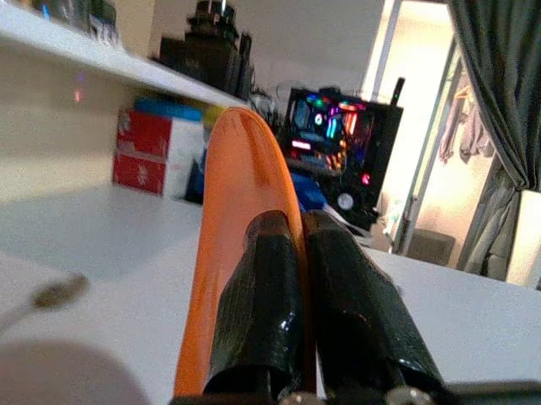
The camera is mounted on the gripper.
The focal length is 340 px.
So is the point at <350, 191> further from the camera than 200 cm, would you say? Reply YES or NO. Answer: NO
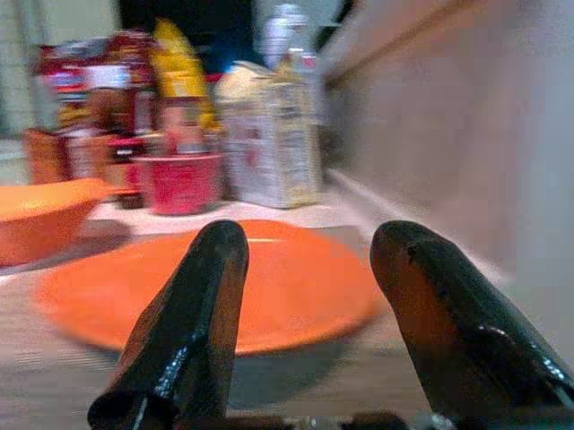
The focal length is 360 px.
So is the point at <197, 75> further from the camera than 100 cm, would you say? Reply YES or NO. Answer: NO
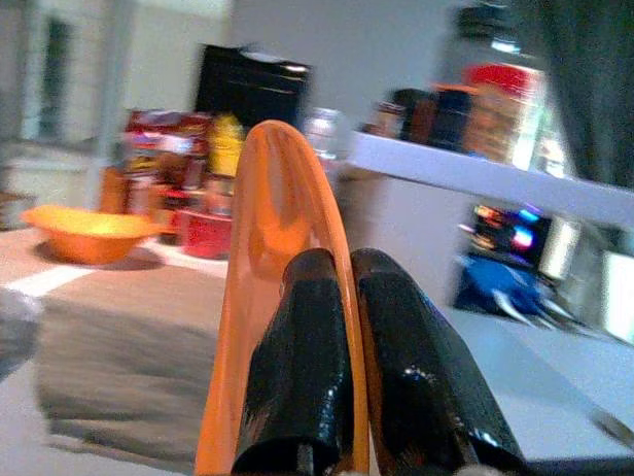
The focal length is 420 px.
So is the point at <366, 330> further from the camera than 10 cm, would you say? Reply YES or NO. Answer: NO
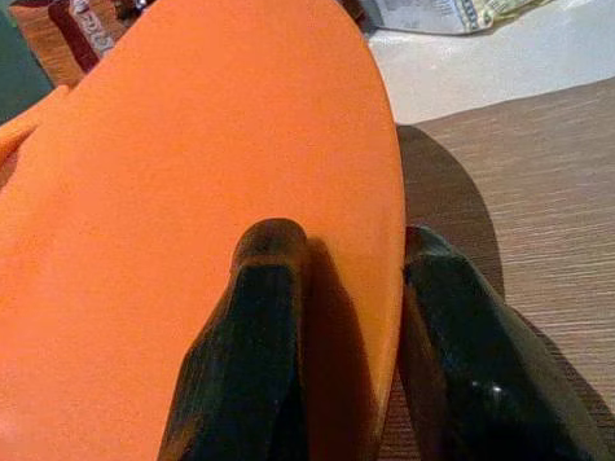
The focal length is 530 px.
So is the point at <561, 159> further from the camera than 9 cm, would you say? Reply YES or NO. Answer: YES
